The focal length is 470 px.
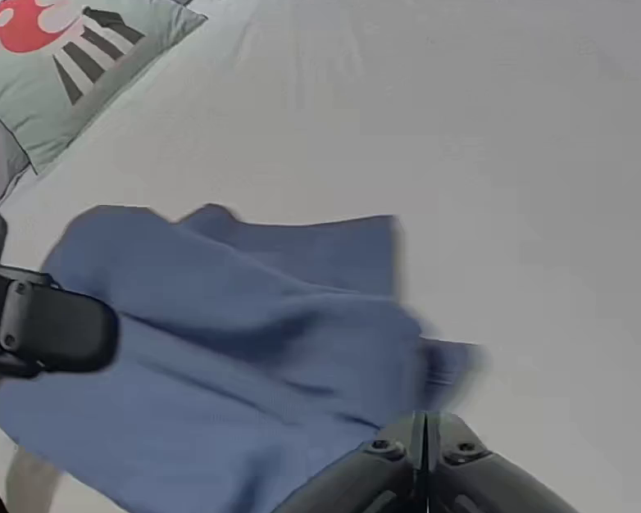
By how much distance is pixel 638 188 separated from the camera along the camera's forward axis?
209 millimetres

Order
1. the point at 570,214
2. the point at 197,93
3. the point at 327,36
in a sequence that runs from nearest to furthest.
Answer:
the point at 570,214, the point at 327,36, the point at 197,93

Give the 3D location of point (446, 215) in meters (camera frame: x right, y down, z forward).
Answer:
(0.073, -0.024, 0.265)

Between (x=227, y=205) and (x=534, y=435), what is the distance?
288 millimetres

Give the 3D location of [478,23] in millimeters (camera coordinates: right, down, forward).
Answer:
(141, -221, 383)

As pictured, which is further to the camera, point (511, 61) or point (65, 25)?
point (65, 25)

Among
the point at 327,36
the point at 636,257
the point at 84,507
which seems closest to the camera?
the point at 636,257

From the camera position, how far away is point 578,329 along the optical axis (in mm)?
187

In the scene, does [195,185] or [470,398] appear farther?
[195,185]

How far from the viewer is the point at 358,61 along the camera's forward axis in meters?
0.431

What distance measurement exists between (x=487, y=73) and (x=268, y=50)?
0.331 m

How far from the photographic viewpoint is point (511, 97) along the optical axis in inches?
11.78

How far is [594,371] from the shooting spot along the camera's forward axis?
0.568ft

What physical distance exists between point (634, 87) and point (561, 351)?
0.656ft

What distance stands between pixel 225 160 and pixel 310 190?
12.7 centimetres

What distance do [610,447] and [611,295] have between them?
2.87 inches

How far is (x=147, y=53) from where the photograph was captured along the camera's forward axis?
2.548ft

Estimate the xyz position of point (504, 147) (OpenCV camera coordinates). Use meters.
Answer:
(0.116, -0.069, 0.274)

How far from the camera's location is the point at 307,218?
0.322 m

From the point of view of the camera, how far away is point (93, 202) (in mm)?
531

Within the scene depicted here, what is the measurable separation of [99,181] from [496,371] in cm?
53.7

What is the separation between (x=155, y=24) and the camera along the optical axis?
776 millimetres

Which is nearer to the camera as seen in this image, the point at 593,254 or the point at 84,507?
the point at 593,254
